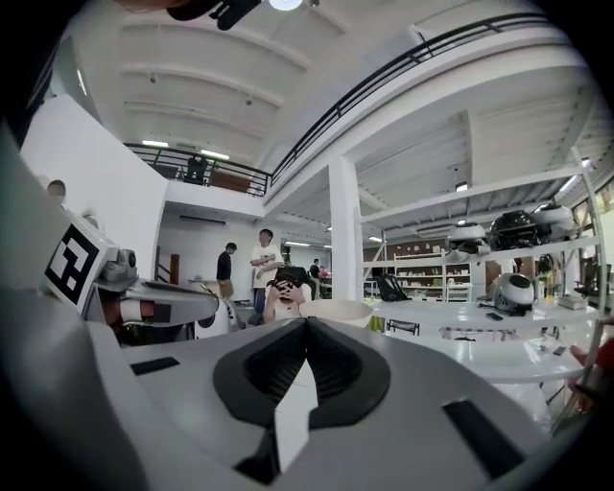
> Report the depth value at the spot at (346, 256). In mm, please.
~1294 millimeters
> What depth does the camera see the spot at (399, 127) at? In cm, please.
~96.6 centimeters
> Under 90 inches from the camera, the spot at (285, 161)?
No
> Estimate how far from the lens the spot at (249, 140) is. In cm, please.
~487.1 centimeters
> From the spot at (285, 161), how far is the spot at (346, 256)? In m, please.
~3.041 meters
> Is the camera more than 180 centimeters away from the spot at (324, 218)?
Yes
